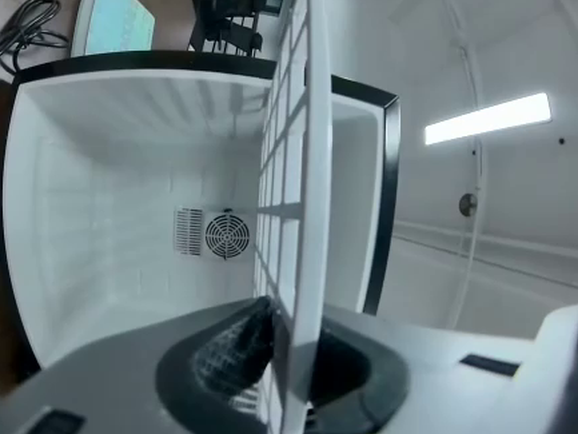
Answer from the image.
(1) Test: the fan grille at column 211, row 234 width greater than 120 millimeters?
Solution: No.
